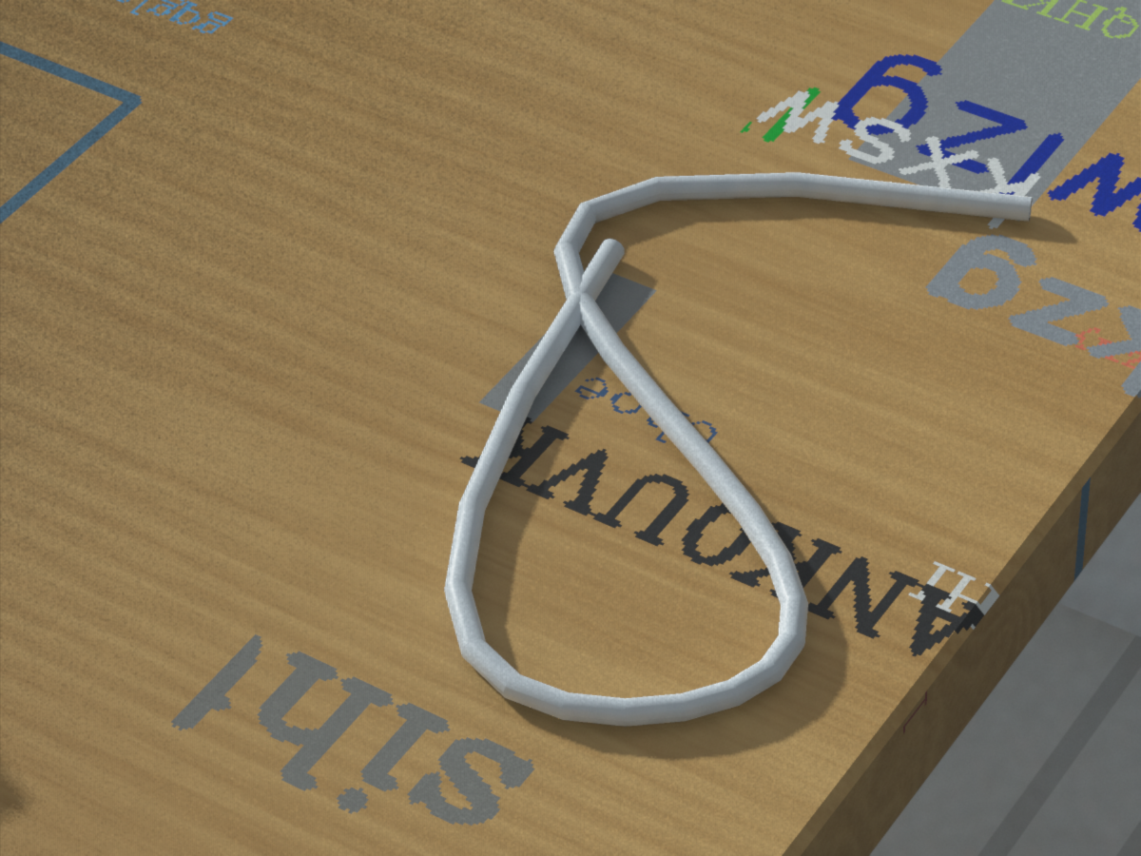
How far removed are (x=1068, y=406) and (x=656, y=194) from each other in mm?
104

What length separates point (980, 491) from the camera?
66.6cm

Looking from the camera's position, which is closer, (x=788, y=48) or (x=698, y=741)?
(x=698, y=741)

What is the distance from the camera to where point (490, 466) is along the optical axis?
670 mm

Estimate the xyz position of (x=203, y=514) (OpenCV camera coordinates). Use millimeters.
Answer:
(-71, 17, 670)

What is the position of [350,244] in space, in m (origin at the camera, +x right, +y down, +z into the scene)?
(-0.046, -0.039, 0.728)

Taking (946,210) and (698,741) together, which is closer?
(698,741)

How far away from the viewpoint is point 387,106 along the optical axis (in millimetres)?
763

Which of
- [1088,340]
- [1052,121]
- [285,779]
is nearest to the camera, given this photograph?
[285,779]

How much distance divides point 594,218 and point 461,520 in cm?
9.5

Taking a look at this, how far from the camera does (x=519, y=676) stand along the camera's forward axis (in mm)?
629

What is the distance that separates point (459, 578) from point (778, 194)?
0.432 ft

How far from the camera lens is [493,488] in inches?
26.33

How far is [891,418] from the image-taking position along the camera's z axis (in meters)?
0.682

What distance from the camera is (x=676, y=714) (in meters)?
0.622

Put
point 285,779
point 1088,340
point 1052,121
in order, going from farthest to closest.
1. point 1052,121
2. point 1088,340
3. point 285,779

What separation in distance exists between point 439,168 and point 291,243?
0.128 feet

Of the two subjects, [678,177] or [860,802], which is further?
[678,177]

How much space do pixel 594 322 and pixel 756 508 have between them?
0.207ft

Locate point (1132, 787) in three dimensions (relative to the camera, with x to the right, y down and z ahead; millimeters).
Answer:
(278, 178, 1707)

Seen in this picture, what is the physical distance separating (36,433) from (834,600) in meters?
0.165

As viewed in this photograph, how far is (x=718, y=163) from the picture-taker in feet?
2.439

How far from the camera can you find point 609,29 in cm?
78.0
